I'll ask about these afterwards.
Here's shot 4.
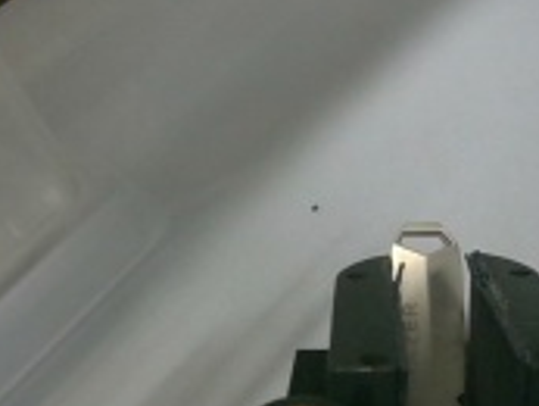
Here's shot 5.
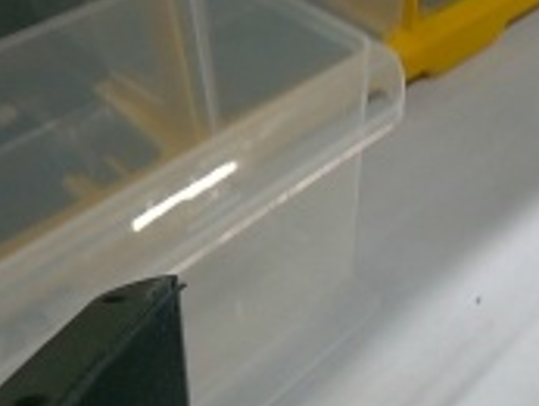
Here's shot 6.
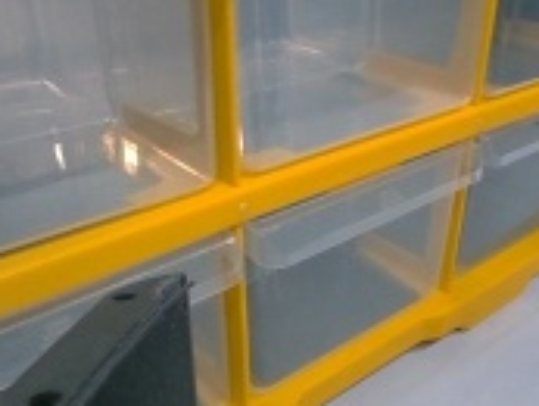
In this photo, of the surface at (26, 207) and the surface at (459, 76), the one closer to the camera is the surface at (26, 207).
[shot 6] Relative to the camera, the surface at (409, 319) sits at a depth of 30.0 centimeters.
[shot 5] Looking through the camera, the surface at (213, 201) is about 13.4 centimeters away.
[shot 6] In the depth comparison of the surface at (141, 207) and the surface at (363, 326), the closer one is the surface at (141, 207).
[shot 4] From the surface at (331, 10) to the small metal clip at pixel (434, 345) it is 12.4 centimeters.
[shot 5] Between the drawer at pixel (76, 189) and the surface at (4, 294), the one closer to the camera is the surface at (4, 294).
